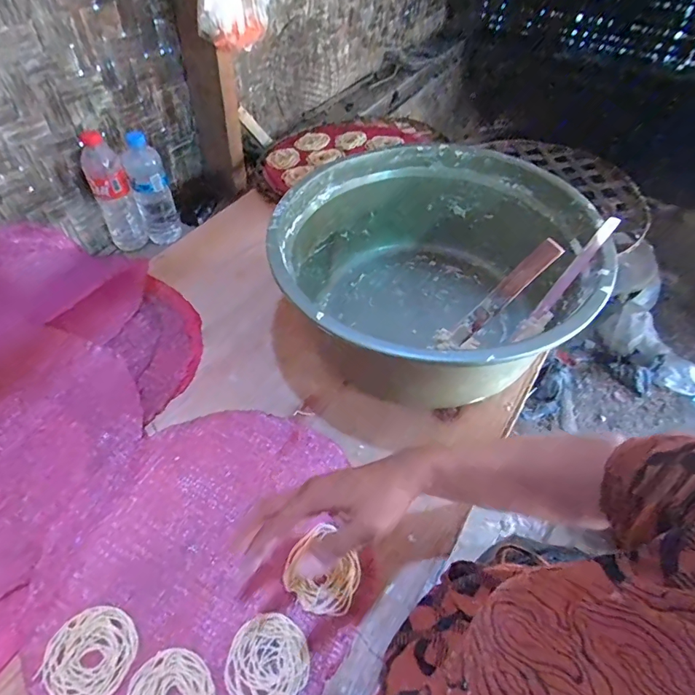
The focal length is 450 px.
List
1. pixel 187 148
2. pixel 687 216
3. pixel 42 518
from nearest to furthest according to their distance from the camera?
pixel 42 518
pixel 187 148
pixel 687 216

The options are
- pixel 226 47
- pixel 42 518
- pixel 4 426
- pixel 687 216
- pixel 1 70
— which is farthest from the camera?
pixel 687 216

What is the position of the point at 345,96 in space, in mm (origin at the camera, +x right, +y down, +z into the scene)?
(-6, -801, 1441)

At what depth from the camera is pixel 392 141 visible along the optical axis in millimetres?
1040

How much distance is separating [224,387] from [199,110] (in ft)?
2.28

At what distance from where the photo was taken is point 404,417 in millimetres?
614

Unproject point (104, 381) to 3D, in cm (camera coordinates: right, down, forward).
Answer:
(-33.0, 4.6, 61.3)

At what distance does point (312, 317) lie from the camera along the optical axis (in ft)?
1.61

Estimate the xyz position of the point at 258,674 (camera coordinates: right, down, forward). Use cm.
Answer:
(-8.2, 30.1, 41.6)

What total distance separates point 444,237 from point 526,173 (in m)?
0.17

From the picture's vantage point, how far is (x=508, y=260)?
72.4 cm

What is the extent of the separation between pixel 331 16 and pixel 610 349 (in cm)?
153.3

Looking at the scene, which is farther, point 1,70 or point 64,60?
point 64,60

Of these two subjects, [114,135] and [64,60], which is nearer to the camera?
[64,60]

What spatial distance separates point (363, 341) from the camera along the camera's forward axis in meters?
0.46

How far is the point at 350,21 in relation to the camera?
1.35m

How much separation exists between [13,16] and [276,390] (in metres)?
0.68

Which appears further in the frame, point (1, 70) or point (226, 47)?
point (226, 47)

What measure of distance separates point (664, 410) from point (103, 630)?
1.92m

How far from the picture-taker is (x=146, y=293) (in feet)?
2.40

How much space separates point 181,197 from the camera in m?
1.06

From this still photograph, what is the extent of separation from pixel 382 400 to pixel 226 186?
0.76m

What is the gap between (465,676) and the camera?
10.85 inches
